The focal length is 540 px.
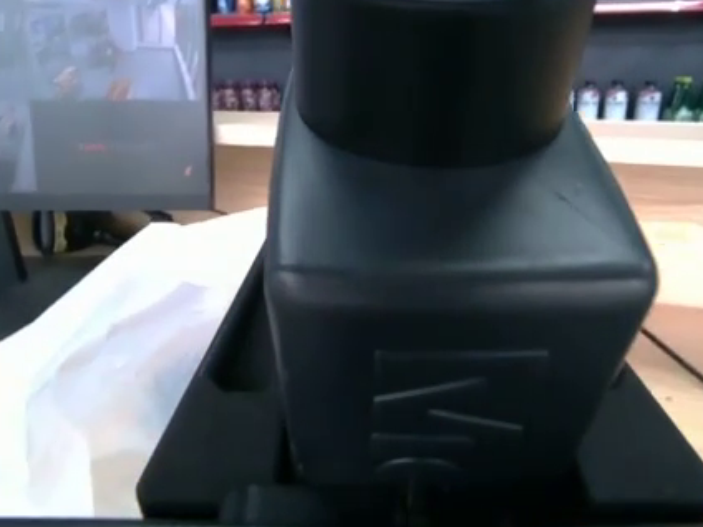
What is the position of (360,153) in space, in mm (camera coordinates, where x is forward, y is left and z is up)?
(61, -1, 12)

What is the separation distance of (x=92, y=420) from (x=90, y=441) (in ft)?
0.037

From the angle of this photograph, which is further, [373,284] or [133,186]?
[133,186]

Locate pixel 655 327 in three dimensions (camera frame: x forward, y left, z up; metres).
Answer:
(0.483, -0.275, -0.057)

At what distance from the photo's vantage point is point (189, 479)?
68 millimetres

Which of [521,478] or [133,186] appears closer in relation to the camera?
[521,478]

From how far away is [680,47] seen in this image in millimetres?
1584

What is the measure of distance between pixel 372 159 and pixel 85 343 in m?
0.238

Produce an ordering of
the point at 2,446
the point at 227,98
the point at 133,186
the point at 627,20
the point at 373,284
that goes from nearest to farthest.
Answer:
the point at 373,284, the point at 2,446, the point at 133,186, the point at 627,20, the point at 227,98

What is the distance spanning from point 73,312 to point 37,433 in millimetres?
54

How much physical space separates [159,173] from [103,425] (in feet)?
0.879

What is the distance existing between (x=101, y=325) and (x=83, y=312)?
1.9 cm

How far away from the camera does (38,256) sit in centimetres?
64.7

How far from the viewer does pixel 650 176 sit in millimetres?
491

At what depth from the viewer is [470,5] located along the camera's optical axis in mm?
49

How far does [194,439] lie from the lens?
0.236 ft

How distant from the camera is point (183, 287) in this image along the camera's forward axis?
29.8 centimetres

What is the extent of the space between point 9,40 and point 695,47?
1.779m

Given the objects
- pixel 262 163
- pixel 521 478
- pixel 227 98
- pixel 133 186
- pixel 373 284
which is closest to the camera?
pixel 373 284

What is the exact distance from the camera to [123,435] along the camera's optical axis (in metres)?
0.304

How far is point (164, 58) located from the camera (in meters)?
0.481

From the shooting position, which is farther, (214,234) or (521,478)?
(214,234)

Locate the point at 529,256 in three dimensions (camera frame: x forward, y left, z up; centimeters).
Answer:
(5.2, -1.7, 0.1)
